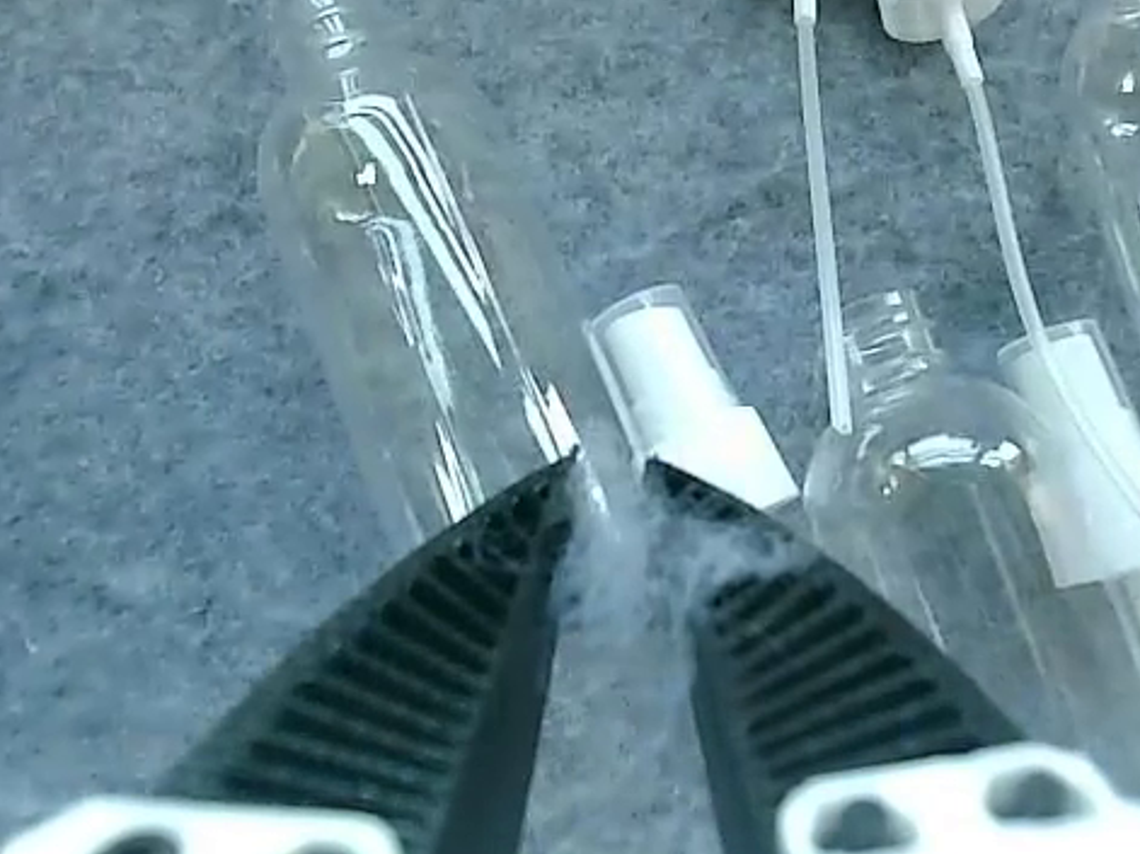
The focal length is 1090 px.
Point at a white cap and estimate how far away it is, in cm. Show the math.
Position in the image: (683, 419)
Edge pixels: (630, 442), (730, 387)
Size in pixels = sqrt((730 - 630)^2 + (442 - 387)^2) = 114 px
True size: about 1.9 cm
Depth = focal length * true size / size in pixels = 1090 * 1.9 / 114 = 18.2 cm
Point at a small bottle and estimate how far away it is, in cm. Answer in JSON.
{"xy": [930, 499], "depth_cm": 17.8}
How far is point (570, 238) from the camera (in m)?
0.204
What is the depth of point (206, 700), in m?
0.182
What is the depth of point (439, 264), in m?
0.193
